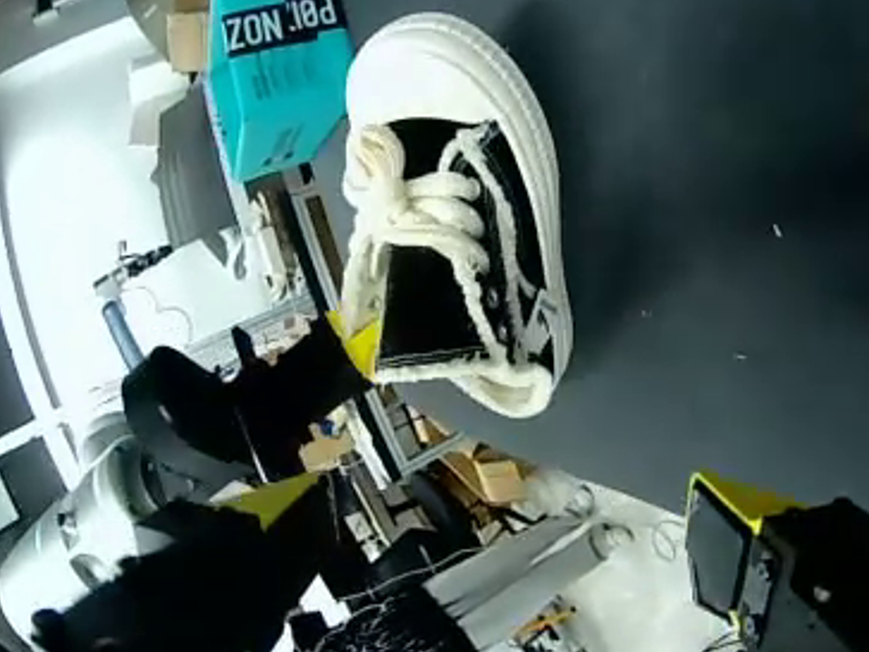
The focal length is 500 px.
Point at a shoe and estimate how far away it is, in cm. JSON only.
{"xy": [452, 180], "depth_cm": 23.1}
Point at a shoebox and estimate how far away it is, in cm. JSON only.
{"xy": [282, 51], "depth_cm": 47.6}
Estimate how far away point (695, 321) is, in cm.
26.9
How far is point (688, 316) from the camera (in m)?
0.273
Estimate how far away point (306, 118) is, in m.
0.550
